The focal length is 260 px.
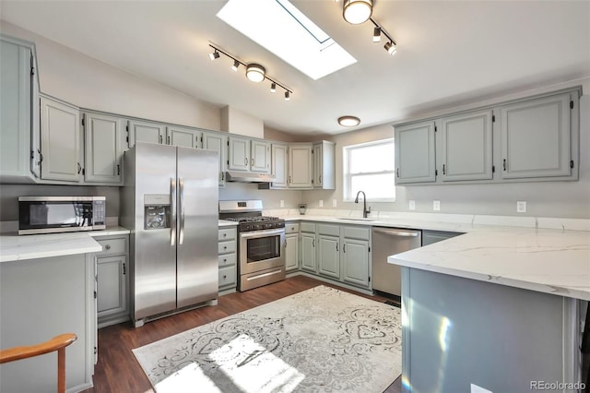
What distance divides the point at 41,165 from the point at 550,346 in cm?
371

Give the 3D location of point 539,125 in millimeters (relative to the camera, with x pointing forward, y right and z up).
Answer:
(2496, 2321, 669)

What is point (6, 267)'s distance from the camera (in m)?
1.43

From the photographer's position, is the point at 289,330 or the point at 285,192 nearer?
the point at 289,330

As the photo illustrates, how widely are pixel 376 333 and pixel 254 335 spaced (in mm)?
1100

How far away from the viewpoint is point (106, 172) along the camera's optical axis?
9.52 ft

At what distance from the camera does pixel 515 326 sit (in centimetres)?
106

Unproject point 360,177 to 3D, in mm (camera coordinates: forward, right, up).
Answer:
(4414, 1105, 317)

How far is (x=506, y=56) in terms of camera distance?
232 cm

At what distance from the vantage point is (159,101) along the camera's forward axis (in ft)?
11.6

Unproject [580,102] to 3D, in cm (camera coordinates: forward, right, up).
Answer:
(242, 262, 86)

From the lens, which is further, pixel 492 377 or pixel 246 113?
pixel 246 113

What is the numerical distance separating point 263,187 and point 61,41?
2984mm

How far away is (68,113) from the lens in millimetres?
2617

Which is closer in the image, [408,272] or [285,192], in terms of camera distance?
[408,272]

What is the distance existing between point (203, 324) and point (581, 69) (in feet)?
14.0

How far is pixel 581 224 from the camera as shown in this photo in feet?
8.05

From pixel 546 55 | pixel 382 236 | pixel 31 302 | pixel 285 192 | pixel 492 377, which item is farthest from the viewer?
pixel 285 192

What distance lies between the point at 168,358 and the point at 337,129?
3.80m

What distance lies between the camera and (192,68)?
3.17 m

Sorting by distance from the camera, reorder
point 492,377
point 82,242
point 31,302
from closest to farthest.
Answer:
point 492,377
point 31,302
point 82,242

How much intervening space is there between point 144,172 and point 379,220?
2.90 meters

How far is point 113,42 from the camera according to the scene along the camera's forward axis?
280 centimetres
